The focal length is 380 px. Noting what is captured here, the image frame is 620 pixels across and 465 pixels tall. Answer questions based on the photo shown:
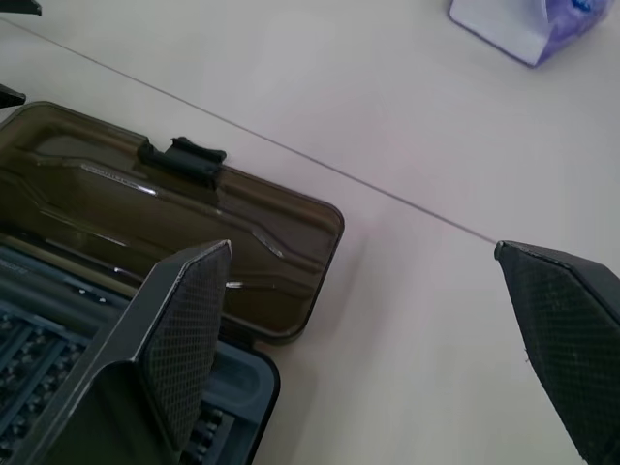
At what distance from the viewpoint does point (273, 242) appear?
0.21 metres

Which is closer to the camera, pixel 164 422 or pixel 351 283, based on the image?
pixel 164 422

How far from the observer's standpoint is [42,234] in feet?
0.63

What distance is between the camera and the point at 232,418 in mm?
151

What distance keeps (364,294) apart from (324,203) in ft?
0.19

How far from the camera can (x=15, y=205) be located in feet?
0.66

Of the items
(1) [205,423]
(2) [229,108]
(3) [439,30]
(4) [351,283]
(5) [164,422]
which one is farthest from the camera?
(3) [439,30]

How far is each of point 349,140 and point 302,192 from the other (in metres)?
0.06

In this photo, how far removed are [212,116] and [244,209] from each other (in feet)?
0.27

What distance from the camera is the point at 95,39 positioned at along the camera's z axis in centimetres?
29.0

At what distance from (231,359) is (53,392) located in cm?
6.9

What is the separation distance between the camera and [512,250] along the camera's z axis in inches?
3.70

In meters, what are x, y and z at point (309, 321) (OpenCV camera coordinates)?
(0.002, 0.044, 0.189)

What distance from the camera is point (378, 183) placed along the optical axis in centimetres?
24.4

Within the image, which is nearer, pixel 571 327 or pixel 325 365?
pixel 571 327

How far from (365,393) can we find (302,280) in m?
0.06

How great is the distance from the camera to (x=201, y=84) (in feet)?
0.91

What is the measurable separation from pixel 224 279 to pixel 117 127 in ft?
0.62

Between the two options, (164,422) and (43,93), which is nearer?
(164,422)

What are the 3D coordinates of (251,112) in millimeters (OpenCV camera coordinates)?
(-38, -83, 266)

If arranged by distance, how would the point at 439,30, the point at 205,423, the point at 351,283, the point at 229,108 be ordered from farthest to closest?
the point at 439,30
the point at 229,108
the point at 351,283
the point at 205,423

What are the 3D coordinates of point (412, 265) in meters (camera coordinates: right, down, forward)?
(0.060, 0.019, 0.214)

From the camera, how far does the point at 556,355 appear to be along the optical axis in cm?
7.5
